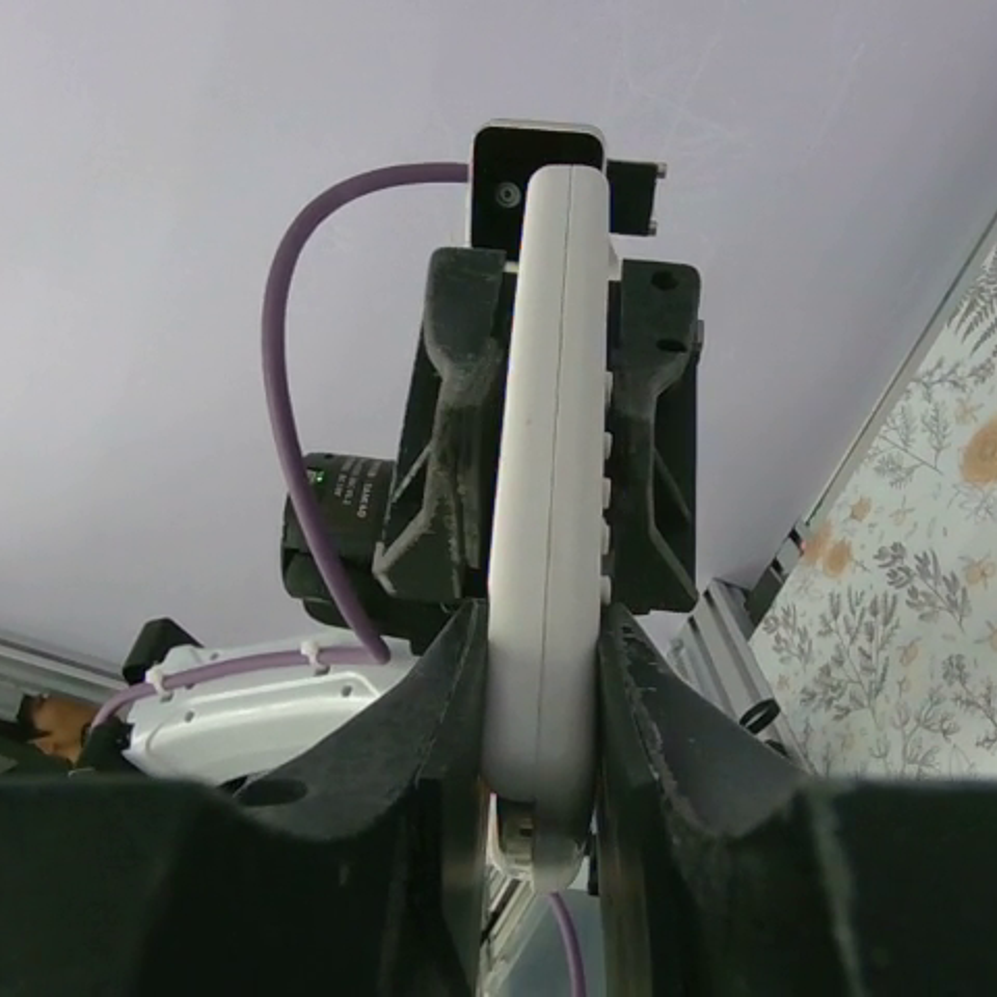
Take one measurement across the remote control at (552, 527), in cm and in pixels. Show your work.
True span ≈ 1.7 cm
Edge pixels: (492, 525), (607, 530)
Apparent span = sqrt((607 - 492)^2 + (530 - 525)^2) = 115 px
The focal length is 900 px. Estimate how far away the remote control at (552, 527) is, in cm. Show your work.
Depth = focal length * true span / apparent span = 900 * 1.7 / 115 = 13.3 cm
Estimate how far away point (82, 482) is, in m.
0.729
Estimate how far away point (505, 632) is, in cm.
12.6
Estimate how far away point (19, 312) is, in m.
0.669
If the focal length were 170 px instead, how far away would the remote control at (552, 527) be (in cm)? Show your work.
Depth = focal length * true span / apparent span = 170 * 1.7 / 115 = 2.5 cm
